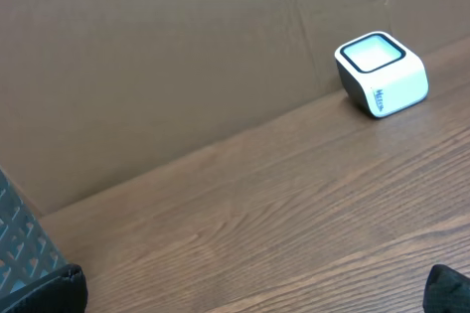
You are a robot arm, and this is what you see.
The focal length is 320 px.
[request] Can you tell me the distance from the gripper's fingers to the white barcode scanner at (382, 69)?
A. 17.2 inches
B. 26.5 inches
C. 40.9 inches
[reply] A
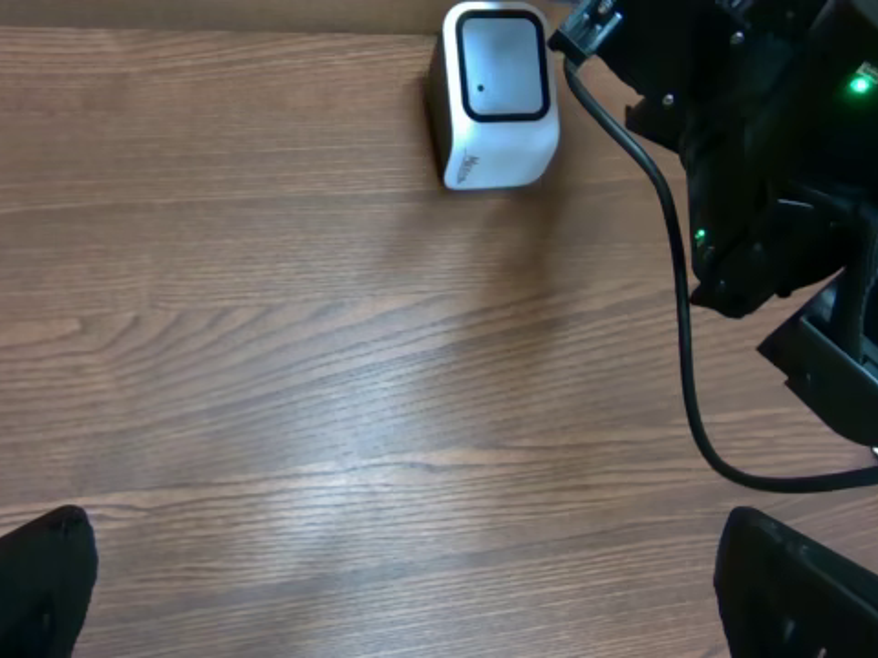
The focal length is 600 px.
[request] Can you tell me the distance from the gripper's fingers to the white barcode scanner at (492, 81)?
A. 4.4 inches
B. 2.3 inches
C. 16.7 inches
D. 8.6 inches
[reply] C
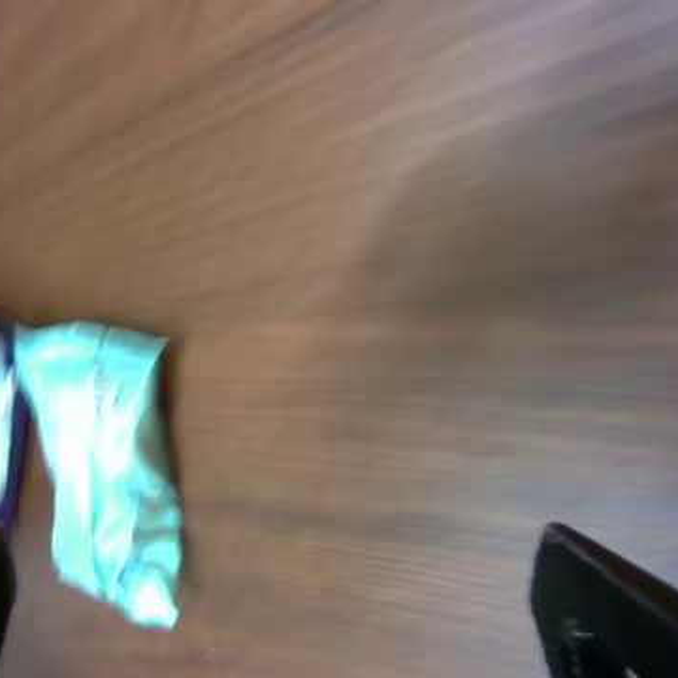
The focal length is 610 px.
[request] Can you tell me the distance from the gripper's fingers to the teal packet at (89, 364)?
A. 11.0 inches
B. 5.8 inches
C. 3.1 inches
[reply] B
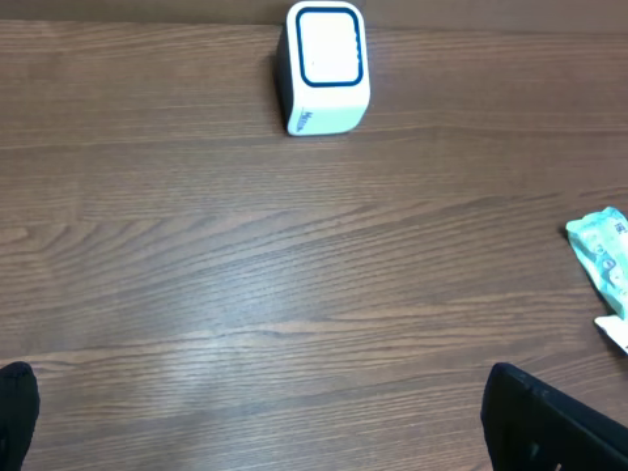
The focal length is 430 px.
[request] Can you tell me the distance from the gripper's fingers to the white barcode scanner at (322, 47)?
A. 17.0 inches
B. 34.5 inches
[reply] A
